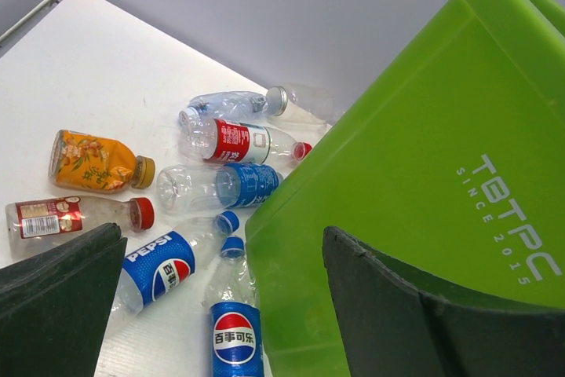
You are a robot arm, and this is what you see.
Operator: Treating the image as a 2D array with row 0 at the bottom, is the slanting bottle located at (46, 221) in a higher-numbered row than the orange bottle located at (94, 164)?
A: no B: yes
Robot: A
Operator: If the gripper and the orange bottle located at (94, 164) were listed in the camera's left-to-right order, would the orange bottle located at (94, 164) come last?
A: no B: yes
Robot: A
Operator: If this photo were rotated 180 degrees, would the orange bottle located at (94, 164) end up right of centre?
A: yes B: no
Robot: A
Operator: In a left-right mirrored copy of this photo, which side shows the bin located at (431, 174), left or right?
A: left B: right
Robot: A
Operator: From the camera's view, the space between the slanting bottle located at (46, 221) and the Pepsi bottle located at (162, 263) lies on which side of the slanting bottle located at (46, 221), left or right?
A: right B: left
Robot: A
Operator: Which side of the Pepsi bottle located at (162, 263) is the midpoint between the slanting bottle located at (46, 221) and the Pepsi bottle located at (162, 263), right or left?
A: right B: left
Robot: B
